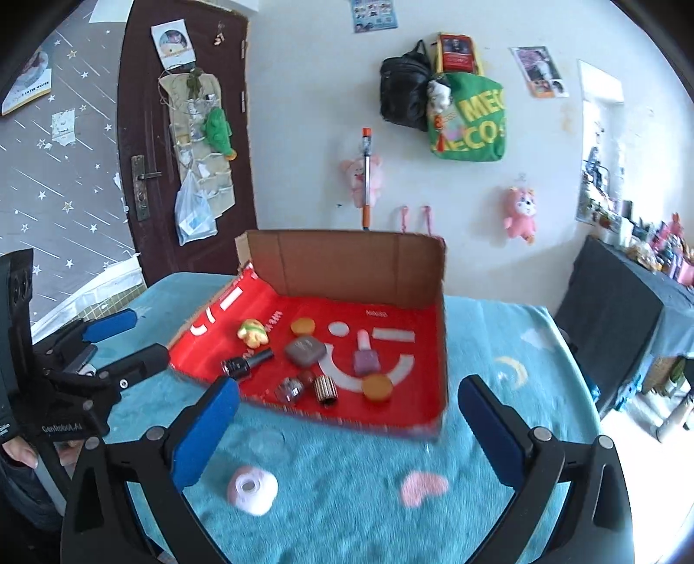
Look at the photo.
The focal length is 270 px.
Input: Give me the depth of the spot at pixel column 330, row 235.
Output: about 429 mm
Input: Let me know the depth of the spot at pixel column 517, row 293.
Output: about 1206 mm
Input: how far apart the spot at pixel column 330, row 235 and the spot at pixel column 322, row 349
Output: about 187 mm
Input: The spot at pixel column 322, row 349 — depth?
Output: about 359 mm
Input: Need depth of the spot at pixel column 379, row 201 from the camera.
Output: about 1219 mm
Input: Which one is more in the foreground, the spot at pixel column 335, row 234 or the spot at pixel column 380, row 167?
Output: the spot at pixel column 335, row 234
